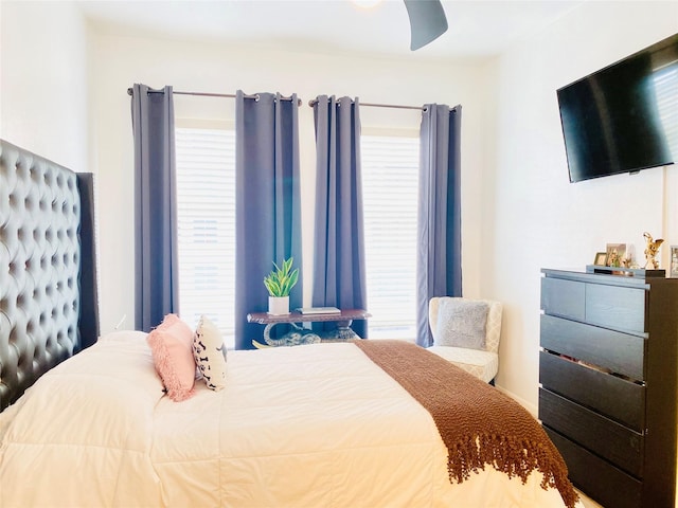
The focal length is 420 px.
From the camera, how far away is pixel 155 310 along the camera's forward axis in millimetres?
3320

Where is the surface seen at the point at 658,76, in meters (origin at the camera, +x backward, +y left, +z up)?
(-2.15, -1.64, 0.91)

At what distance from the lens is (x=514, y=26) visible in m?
3.18

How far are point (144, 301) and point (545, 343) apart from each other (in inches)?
112

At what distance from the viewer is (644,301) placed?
195 cm

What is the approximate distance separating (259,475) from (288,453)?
0.39 ft

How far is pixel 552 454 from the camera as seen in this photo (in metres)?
1.61

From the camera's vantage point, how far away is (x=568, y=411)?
7.74 ft

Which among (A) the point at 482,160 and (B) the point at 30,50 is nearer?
(B) the point at 30,50

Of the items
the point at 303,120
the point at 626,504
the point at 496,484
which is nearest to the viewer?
the point at 496,484

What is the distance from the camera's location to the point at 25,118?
6.50ft

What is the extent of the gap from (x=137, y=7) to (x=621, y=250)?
351cm

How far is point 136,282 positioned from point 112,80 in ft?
5.25

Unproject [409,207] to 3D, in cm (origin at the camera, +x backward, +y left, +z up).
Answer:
(-392, -66, 43)

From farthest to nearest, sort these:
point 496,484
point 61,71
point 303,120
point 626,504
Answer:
1. point 303,120
2. point 61,71
3. point 626,504
4. point 496,484

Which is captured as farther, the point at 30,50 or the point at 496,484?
the point at 30,50

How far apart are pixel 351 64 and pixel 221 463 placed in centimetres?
335

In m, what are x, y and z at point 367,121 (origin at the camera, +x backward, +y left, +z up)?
(-3.79, -0.25, 1.20)

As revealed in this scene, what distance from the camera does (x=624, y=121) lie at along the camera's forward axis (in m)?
2.37

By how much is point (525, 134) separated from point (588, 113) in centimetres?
79

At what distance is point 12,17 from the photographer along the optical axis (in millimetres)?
1840

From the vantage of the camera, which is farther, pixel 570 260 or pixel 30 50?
pixel 570 260

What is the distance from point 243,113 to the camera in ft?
11.2
